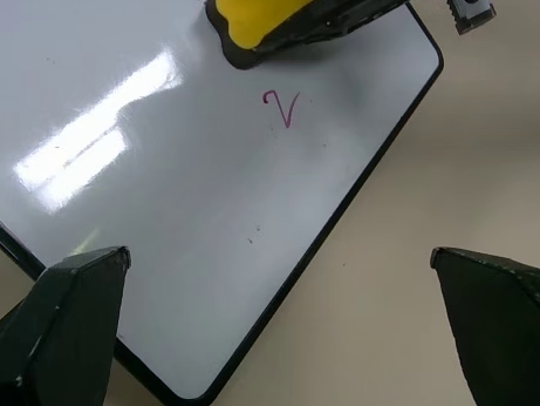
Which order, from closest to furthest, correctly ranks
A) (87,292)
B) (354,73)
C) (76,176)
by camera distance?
(87,292)
(76,176)
(354,73)

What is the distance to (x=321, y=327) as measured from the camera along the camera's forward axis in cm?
19.8

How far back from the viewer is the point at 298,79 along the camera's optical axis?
23.3cm

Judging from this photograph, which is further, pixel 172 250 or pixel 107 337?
pixel 172 250

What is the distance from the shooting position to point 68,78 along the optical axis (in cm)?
16.1

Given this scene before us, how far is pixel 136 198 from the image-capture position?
16.7 cm

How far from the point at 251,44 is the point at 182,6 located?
0.114 feet

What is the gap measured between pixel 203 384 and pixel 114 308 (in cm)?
8.3

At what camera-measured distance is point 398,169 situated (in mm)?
268

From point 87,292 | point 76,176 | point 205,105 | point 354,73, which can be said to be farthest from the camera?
point 354,73

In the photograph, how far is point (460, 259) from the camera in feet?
0.316

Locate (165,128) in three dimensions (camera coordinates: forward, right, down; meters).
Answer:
(0.181, -0.041, -0.029)

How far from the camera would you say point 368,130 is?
0.843 ft

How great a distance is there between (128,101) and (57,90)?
2.5cm

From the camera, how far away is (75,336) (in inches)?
2.74

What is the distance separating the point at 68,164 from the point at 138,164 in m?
0.025

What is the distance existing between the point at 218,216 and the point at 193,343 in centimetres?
5.1

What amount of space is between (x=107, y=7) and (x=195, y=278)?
4.33 inches

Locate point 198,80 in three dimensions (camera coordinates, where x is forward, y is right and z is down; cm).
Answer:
(19.6, -3.0, -5.2)

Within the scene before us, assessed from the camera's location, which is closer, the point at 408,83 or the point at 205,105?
the point at 205,105

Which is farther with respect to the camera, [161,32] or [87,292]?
[161,32]

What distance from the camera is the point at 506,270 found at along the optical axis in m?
0.080

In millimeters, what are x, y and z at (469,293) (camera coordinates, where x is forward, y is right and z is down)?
(92, 39, 18)
